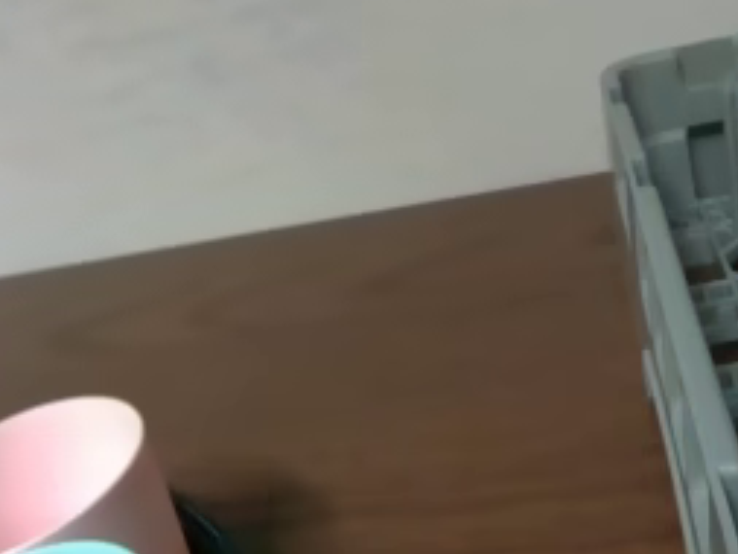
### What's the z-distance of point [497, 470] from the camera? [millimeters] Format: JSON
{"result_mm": 376}

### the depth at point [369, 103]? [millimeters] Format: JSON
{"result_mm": 608}

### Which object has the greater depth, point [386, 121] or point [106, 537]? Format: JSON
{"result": "point [386, 121]"}

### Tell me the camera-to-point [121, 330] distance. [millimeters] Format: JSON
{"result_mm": 587}

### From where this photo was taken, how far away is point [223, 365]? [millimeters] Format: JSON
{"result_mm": 517}

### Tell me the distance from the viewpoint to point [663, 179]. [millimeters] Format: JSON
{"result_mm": 486}

